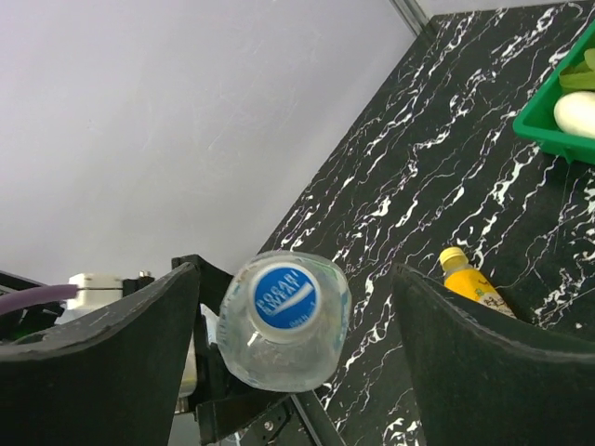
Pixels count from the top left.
Let me know the depth of the blue cap @ (285, 295).
Around 0.14 m.
Okay, pixel (169, 146) versus pixel (421, 258): which one's closer to the camera?
Pixel (421, 258).
How far away does pixel (326, 413) sit from the point where this was shot?
Around 0.51 m.
Depth reading at pixel (219, 262)?
Around 0.86 m.
Pixel (357, 223): how much farther than pixel (83, 414)?
Around 0.58 m.
Work out how far pixel (355, 271) is from the camera's viewpoint.
Around 0.60 m.
